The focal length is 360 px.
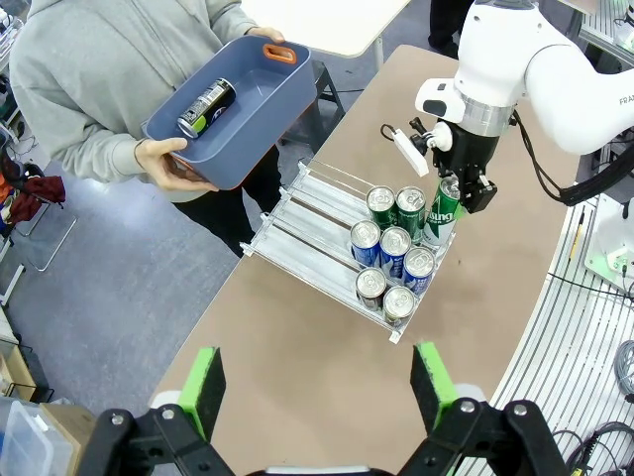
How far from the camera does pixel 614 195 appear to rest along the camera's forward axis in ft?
4.825

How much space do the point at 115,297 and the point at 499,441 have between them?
84.35 inches

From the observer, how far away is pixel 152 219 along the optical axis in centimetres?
196.9

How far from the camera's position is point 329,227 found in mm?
756

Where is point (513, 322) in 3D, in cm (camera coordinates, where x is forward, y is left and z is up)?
(61.7, -38.3, -16.2)

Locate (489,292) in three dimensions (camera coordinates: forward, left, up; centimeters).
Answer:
(64.9, -34.0, -10.3)

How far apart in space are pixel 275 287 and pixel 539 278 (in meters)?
0.554

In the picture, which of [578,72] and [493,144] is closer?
[578,72]

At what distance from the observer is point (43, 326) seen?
72.03 inches

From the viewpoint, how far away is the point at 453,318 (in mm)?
645

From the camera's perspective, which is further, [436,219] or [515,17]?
[436,219]

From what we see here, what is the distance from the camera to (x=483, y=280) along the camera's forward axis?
661 millimetres

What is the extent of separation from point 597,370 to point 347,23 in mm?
1264

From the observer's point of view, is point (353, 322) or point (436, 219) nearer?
point (436, 219)

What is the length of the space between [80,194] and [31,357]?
1.216m

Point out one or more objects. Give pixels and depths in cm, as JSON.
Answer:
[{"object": "dispenser lanes", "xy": [298, 223], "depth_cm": 77.1}]

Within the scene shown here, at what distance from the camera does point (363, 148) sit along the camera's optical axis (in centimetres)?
82.5

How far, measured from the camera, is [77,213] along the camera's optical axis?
2.127 meters
